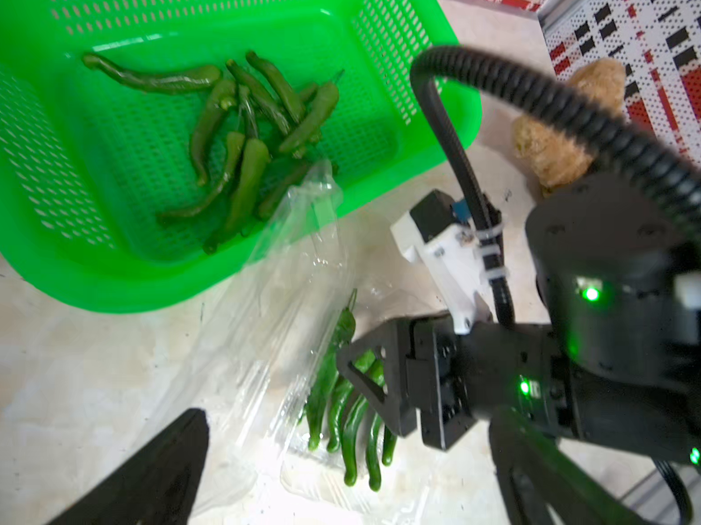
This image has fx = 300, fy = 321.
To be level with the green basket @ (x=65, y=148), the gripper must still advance 183 millimeters.
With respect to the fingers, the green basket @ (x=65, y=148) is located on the left.
